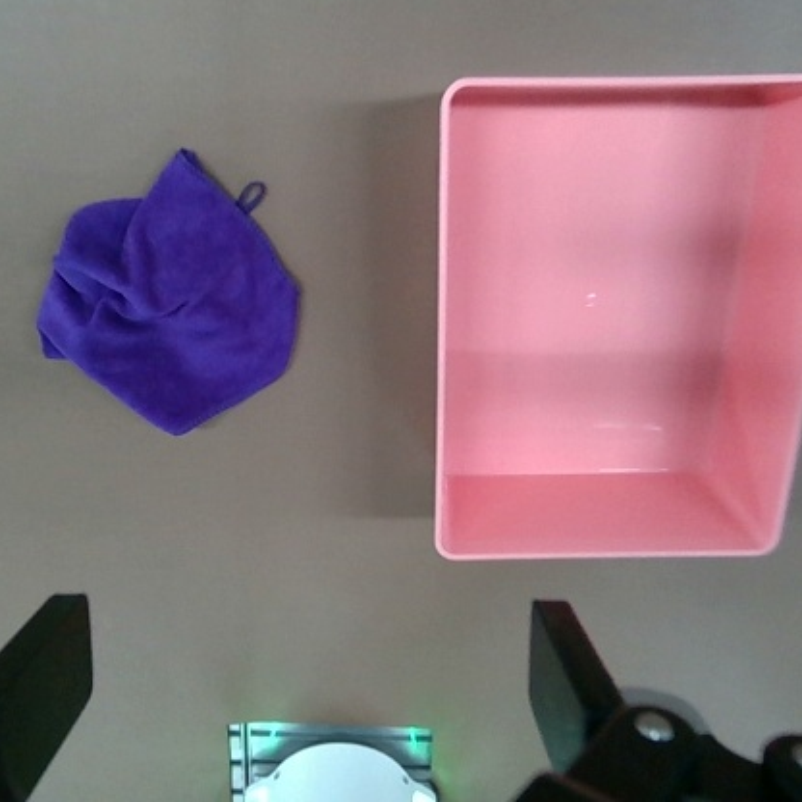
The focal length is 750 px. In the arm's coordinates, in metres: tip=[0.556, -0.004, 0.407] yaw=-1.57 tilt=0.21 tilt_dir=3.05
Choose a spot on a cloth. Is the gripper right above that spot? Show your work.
Cloth: pixel (170, 290)
Spot straight below the gripper: (357, 246)
Offset right in the image: about -0.136 m
Offset up in the image: about -0.027 m
Image right, in the arm's axes = (cos(yaw), sin(yaw)) = (cos(-1.57), sin(-1.57)) = (0.001, -1.000)
Image up, in the arm's axes = (-sin(yaw), cos(yaw)) = (1.000, 0.001)
Move = offset right * image right + offset up * image up = -0.136 * (0.001, -1.000) + (-0.027) * (1.000, 0.001) = (-0.027, 0.136) m
Target = tip + move = (0.556, -0.004) + (-0.027, 0.136) = (0.529, 0.132) m
Length of the move = sqrt((-0.027)^2 + 0.136^2) = 0.139 m
Lined up (within 0.02 m)? 0.139 >= 0.02, so no
